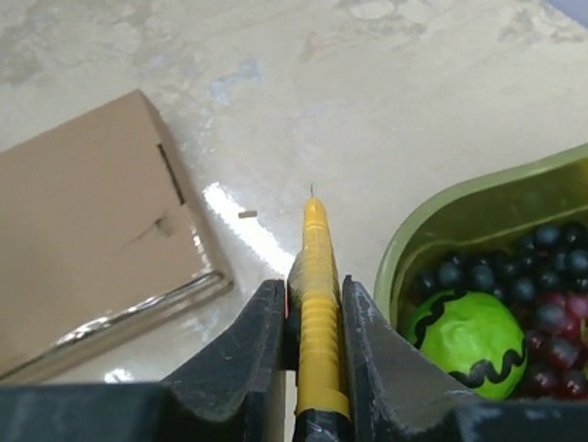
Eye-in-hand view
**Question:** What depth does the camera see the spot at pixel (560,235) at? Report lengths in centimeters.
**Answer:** approx. 39.5 cm

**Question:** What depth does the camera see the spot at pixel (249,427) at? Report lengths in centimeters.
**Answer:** approx. 6.7 cm

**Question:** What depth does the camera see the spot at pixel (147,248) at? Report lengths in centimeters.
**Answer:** approx. 43.9 cm

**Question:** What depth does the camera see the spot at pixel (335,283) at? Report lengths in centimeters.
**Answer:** approx. 14.1 cm

